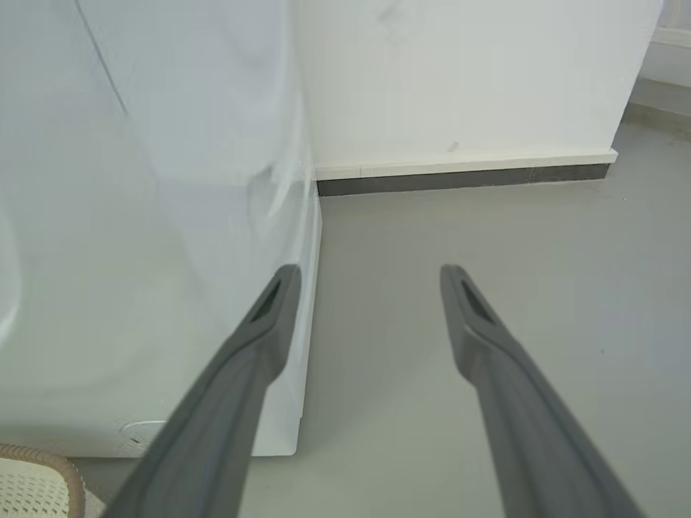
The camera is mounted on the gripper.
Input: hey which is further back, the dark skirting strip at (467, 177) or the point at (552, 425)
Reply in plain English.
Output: The dark skirting strip at (467, 177), it's more distant.
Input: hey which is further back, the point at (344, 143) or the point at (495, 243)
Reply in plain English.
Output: The point at (344, 143), it's more distant.
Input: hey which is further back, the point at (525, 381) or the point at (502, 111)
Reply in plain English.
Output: The point at (502, 111), it's more distant.
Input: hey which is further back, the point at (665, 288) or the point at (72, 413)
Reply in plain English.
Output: The point at (665, 288), it's more distant.
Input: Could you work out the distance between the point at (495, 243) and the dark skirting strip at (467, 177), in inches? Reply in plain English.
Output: It's about 8.3 inches.
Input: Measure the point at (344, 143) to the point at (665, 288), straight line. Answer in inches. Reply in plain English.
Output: Just about 26.2 inches.
